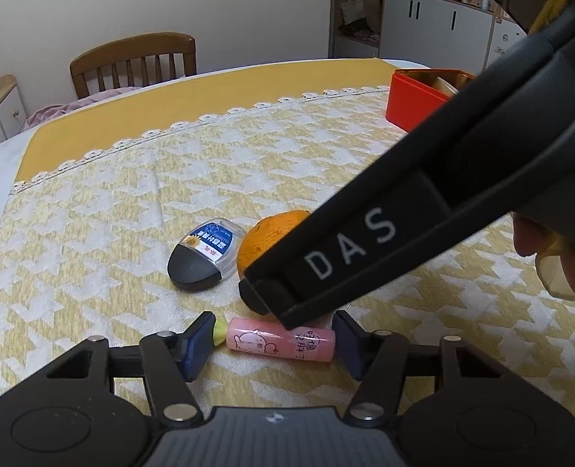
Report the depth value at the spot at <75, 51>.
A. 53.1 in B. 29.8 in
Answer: B
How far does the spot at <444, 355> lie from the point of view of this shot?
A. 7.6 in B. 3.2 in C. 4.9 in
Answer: B
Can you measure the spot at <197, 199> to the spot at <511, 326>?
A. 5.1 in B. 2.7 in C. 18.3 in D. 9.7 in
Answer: D
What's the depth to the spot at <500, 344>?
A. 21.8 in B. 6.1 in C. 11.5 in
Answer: B
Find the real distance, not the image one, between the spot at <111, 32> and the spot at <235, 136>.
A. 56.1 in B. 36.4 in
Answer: B
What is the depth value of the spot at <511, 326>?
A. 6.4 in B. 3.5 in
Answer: A
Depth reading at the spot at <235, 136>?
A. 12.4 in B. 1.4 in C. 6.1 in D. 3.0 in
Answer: A
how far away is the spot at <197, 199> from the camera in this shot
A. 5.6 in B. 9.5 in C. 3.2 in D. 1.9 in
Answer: B
